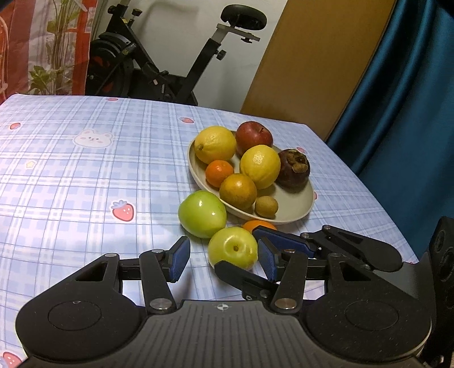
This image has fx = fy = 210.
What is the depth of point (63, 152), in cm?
22.6
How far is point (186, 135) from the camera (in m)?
0.346
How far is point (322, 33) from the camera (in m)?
0.454
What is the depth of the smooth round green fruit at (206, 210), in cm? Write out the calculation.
Real size ≈ 4.5 cm
Opposite edges: (187, 230), (218, 199)
Size in pixels = sqrt((218 - 187)^2 + (230 - 199)^2) = 44 px
Depth = focal length * real size / size in pixels = 210 * 4.5 / 44 = 21.5 cm
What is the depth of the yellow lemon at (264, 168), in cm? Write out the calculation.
Real size ≈ 5.4 cm
Opposite edges: (246, 151), (276, 179)
Size in pixels = sqrt((276 - 246)^2 + (179 - 151)^2) = 41 px
Depth = focal length * real size / size in pixels = 210 * 5.4 / 41 = 27.7 cm
